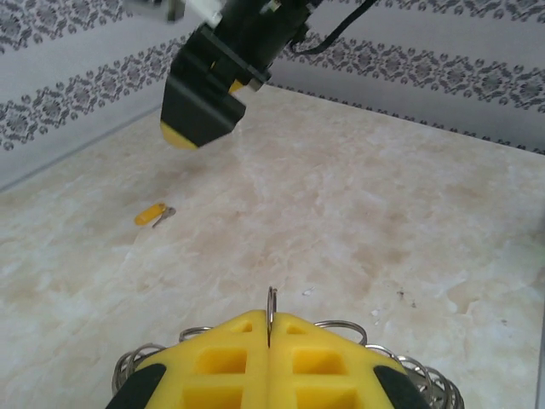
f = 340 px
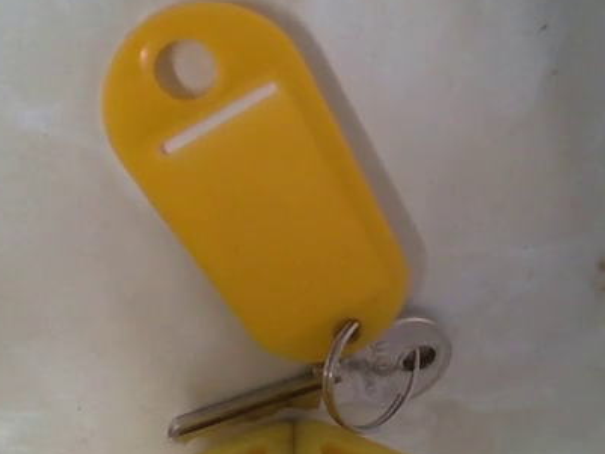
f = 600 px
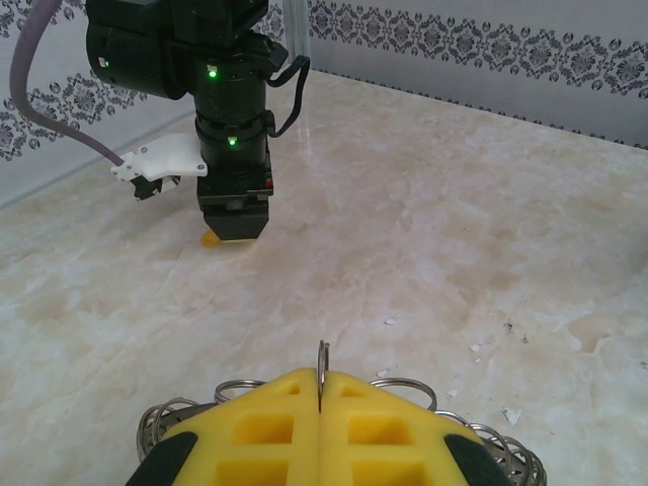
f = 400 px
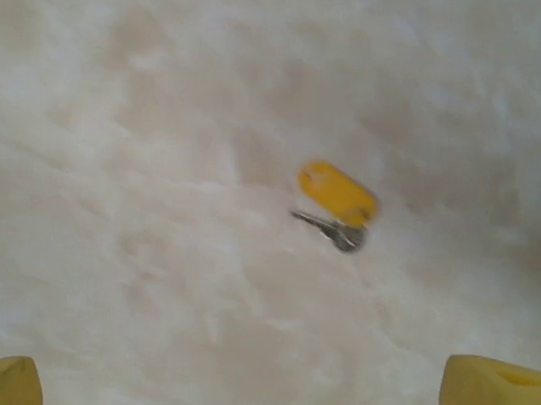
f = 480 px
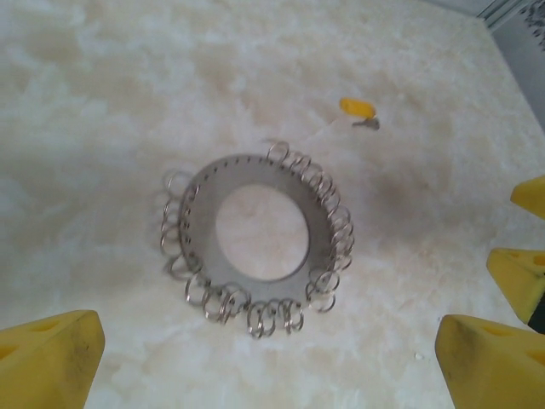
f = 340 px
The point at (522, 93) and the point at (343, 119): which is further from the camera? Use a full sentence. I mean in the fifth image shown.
Between the point at (522, 93) and the point at (343, 119), the one lying at greater depth is the point at (522, 93).
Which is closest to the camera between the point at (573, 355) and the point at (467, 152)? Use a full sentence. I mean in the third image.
In the depth comparison of the point at (573, 355) and the point at (467, 152), the closer one is the point at (573, 355).
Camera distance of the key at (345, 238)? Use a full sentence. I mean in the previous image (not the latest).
The z-distance from the camera to the key at (345, 238) is 26.6 centimetres.
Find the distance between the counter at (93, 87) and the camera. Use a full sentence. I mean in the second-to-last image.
Looking through the camera, the counter at (93, 87) is about 30.0 centimetres away.
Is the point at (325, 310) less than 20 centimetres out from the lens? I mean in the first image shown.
no
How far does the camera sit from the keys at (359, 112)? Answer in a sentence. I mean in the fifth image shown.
The distance between the camera and the keys at (359, 112) comes out to 38.9 centimetres.
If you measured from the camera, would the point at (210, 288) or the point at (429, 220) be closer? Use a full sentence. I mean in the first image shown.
Between the point at (210, 288) and the point at (429, 220), the one that comes first in depth is the point at (210, 288).
